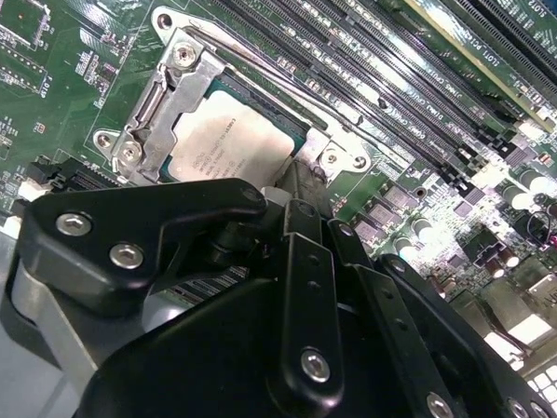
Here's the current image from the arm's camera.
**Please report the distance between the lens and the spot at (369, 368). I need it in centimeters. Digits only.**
7.7

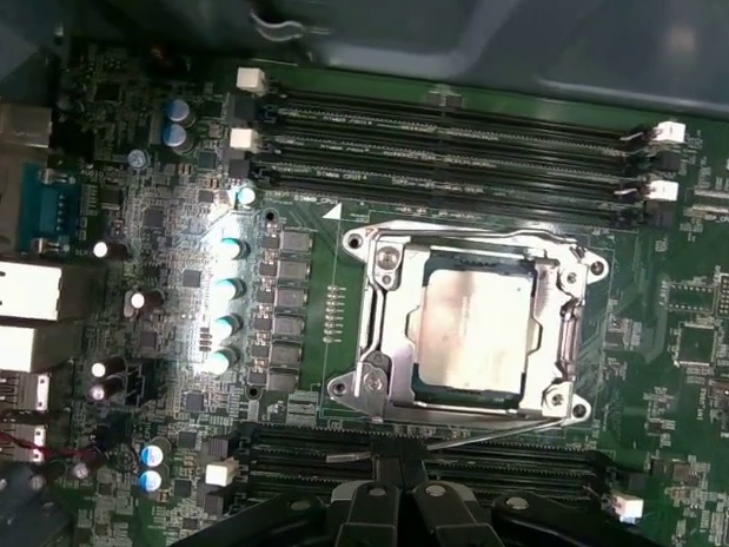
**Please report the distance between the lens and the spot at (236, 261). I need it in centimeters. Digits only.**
17.6

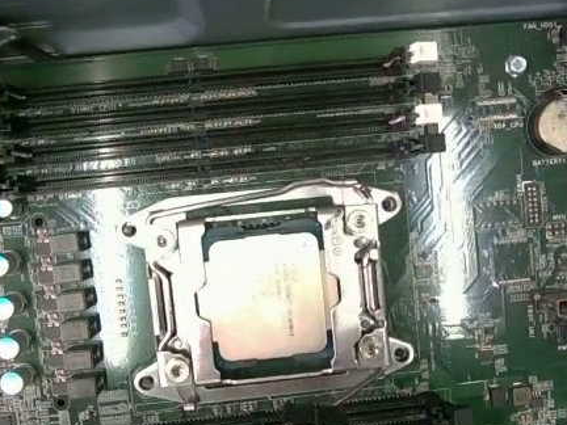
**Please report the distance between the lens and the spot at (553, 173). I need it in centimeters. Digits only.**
19.6

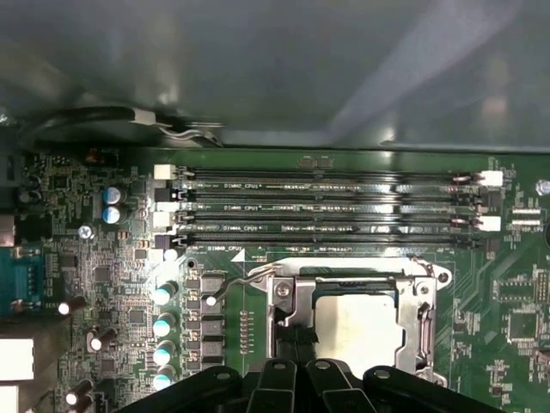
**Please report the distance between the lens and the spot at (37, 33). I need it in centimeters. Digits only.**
6.7

